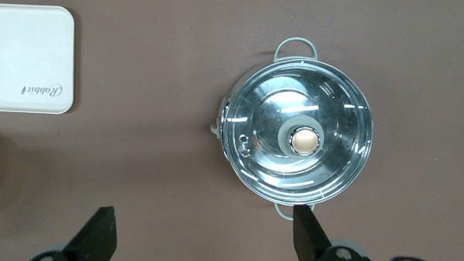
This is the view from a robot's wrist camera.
How much does the wrist need to advance for the fingertips to be even with the pot at (300,139)?

27.9 cm

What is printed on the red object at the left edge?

The object at the left edge is white, not red, and it has a small script logo that seems to read "Rabbit".

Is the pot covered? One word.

Yes

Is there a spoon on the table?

No, there is no spoon in view.

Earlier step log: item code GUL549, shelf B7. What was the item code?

The item code was GUL549.

